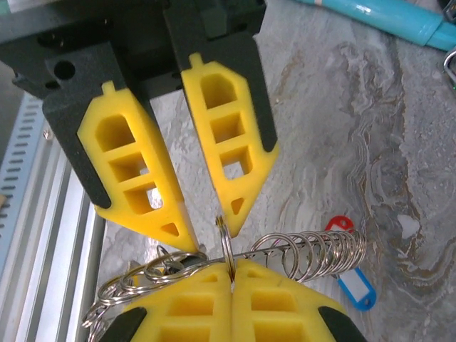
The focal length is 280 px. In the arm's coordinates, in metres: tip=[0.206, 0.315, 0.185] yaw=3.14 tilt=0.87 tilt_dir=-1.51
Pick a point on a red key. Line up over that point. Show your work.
Red key: at (339, 222)
Spot straight below the gripper: (245, 289)
Error right in the image ≈ 0.089 m
Error up in the image ≈ 0.055 m
Image right, in the arm's axes = (cos(yaw), sin(yaw)) = (cos(3.14), sin(3.14)) = (-1.000, 0.002)
Image up, in the arm's axes = (-sin(yaw), cos(yaw)) = (-0.002, -1.000)
Move = error right · image right + error up · image up = 0.089 · (-1.000, 0.002) + 0.055 · (-0.002, -1.000) = (-0.089, -0.055) m
Goal = tip + move = (0.206, 0.315) + (-0.089, -0.055) = (0.117, 0.260) m
Length of the move = √((-0.089)² + (-0.055)²) = 0.105 m
Lined up already (within 0.02 m)? 0.105 ≥ 0.02, so no
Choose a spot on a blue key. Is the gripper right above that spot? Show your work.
Blue key: at (356, 288)
Spot straight below the gripper: (245, 289)
Error right in the image ≈ 0.091 m
Error up in the image ≈ -0.002 m
Image right, in the arm's axes = (cos(yaw), sin(yaw)) = (cos(3.14), sin(3.14)) = (-1.000, 0.002)
Image up, in the arm's axes = (-sin(yaw), cos(yaw)) = (-0.002, -1.000)
Move = error right · image right + error up · image up = 0.091 · (-1.000, 0.002) + (-0.002) · (-0.002, -1.000) = (-0.091, 0.002) m
Goal = tip + move = (0.206, 0.315) + (-0.091, 0.002) = (0.115, 0.317) m
Length of the move = √((-0.091)² + 0.002²) = 0.091 m
Lined up (within 0.02 m)? 0.091 ≥ 0.02, so no
